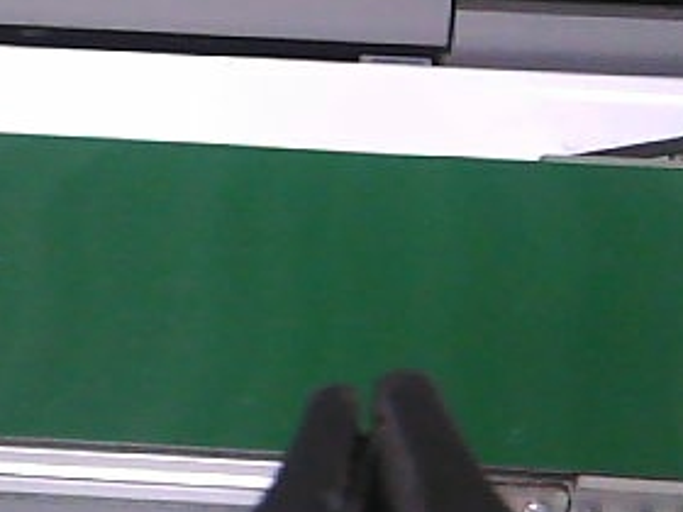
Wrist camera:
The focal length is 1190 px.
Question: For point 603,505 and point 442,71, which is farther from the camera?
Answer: point 442,71

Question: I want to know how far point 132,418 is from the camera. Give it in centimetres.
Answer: about 37.4 cm

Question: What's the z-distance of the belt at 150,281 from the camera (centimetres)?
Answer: about 41.8 cm

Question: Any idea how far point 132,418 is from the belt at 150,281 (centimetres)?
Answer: about 5.9 cm

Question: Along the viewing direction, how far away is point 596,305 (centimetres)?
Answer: about 40.5 cm

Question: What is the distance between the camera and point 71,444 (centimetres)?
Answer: about 36.9 cm

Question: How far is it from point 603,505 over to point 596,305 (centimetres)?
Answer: about 7.6 cm

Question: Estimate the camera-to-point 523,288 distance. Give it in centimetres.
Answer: about 41.1 cm

